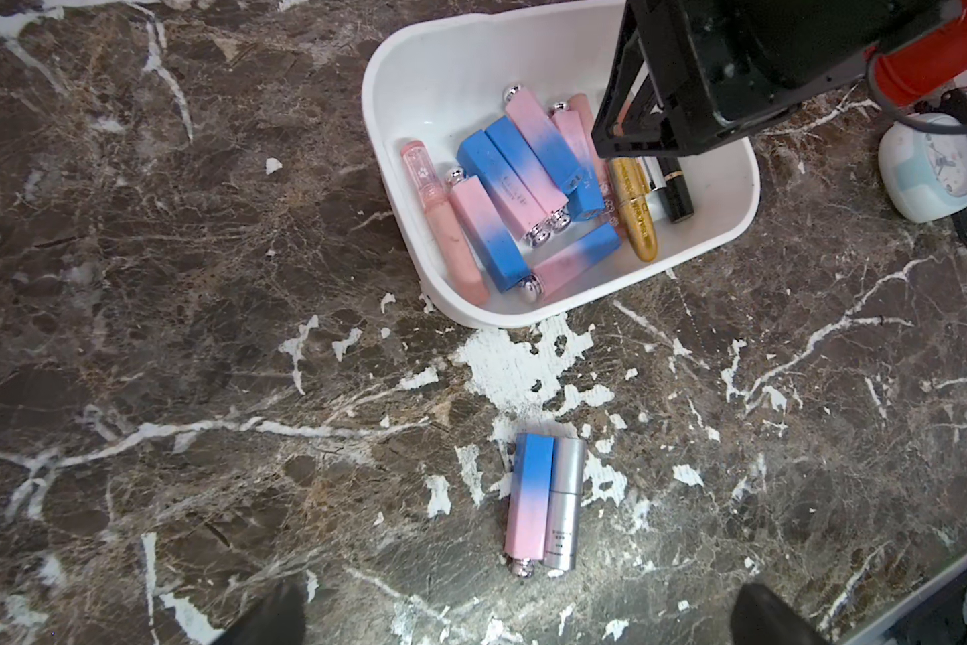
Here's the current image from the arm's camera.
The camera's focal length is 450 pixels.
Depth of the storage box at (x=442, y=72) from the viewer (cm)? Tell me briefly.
It's about 27.6 cm away.
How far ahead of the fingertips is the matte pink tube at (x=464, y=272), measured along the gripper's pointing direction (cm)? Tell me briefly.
Still 21.2 cm.
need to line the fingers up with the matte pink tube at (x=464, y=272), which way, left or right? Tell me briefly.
Hmm, left.
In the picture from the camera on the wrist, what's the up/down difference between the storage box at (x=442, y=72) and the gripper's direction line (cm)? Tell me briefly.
Estimate: 10.6 cm up.
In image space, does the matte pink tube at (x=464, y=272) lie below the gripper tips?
No.
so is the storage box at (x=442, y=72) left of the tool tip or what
yes
